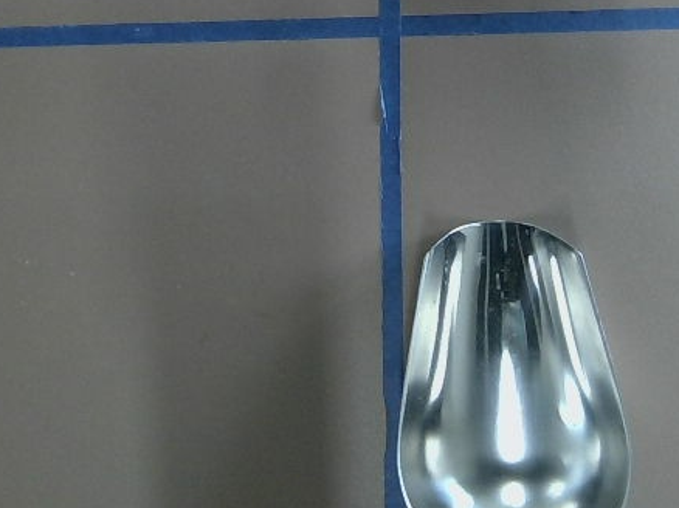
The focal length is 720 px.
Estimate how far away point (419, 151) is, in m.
0.342
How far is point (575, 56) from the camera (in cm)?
33.7
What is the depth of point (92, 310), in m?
0.353
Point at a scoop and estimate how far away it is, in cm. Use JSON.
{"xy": [515, 417], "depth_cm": 31.8}
